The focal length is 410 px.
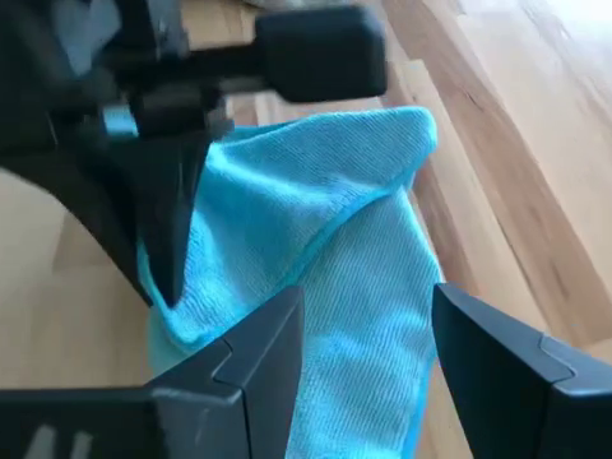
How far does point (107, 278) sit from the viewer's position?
0.233m

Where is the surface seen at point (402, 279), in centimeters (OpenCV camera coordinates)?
(5.2, 2.7, 22.1)

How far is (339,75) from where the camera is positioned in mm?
136

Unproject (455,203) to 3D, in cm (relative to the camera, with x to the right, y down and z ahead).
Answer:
(9.4, -1.6, 25.3)

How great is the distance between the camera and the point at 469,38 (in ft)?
1.091

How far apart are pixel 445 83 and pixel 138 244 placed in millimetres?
249

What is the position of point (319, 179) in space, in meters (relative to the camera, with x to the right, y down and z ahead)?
(0.008, -0.029, 0.240)

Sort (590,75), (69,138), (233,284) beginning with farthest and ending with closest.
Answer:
(590,75), (233,284), (69,138)

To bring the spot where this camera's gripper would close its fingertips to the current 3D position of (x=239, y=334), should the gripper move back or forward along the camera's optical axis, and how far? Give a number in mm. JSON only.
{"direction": "back", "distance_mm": 32}

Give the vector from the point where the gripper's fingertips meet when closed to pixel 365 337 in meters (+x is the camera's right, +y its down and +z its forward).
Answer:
(0.013, 0.035, 0.098)

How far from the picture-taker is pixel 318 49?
13.1 centimetres

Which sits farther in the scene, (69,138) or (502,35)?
(502,35)

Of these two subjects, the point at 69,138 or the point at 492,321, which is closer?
the point at 492,321

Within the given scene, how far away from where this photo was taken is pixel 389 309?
8.42 inches

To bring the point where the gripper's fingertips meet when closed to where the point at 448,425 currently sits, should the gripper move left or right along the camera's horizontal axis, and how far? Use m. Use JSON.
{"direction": "right", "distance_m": 0.050}

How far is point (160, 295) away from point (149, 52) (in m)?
0.101

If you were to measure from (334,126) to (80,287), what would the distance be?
0.166 metres

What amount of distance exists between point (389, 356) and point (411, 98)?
7.49 inches

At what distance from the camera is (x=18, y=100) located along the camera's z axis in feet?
0.407

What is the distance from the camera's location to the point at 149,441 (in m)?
0.037

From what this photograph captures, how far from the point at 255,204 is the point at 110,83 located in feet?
0.361

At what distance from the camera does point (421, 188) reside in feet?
0.850

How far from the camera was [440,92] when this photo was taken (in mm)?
302

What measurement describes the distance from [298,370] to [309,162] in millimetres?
162

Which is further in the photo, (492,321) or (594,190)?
(594,190)

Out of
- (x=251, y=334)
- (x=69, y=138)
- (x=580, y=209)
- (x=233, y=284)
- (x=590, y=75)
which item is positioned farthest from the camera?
(x=590, y=75)

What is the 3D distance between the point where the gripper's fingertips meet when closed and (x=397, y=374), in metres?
0.105
